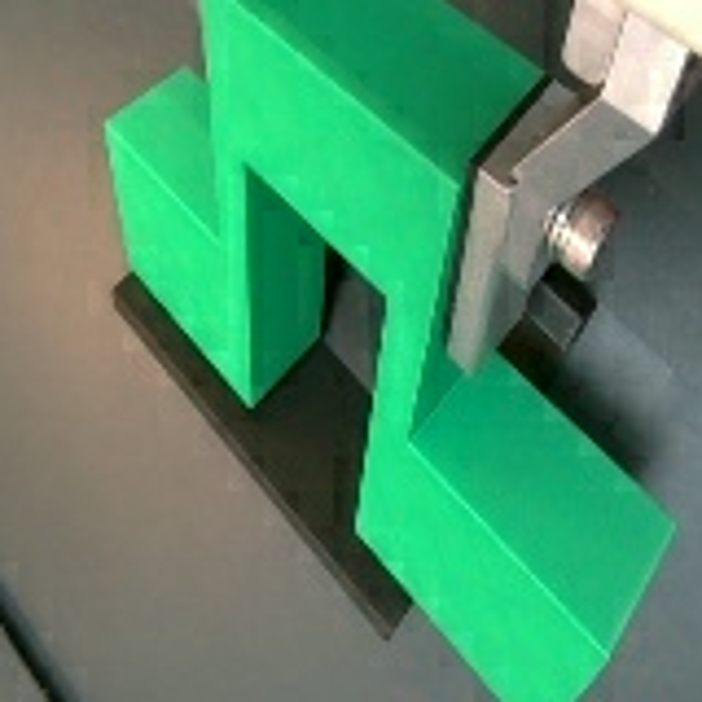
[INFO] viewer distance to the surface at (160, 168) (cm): 18.6
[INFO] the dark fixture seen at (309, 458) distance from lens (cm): 20.8
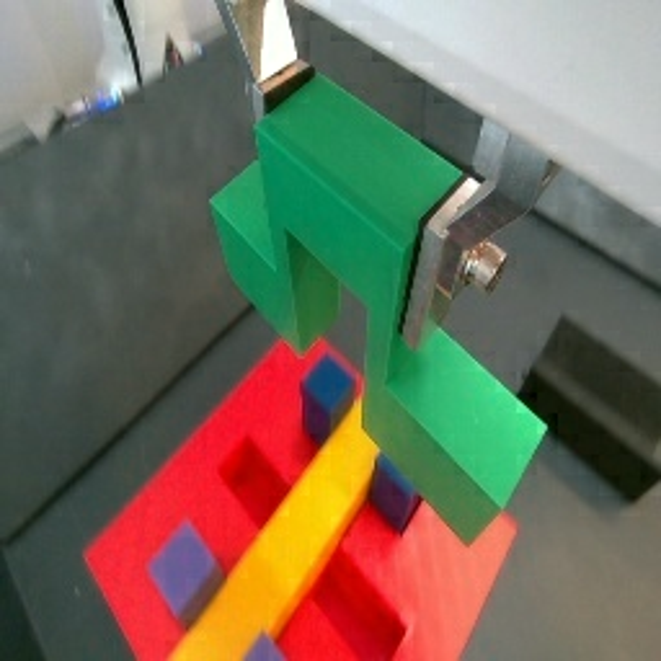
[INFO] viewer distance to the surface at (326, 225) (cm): 13.1
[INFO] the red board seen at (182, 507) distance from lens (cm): 31.1
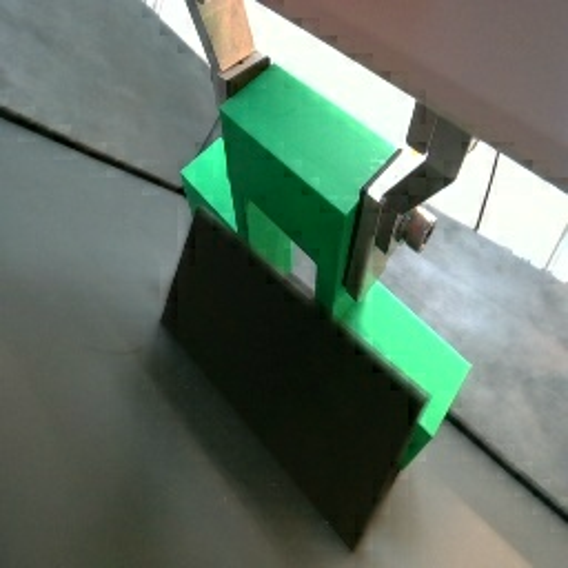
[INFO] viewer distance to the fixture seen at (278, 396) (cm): 14.0
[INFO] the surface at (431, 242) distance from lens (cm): 42.1
